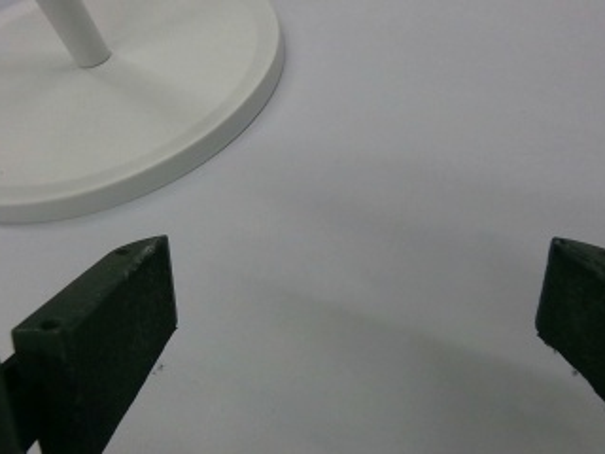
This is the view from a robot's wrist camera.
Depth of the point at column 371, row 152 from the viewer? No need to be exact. Around 17 cm
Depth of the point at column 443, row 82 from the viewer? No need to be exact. Around 19 cm
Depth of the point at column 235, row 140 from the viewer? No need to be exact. Around 19 cm
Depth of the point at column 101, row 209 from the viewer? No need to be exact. Around 17 cm
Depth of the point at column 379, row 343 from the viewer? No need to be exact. Around 13 cm
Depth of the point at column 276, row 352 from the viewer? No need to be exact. Around 13 cm
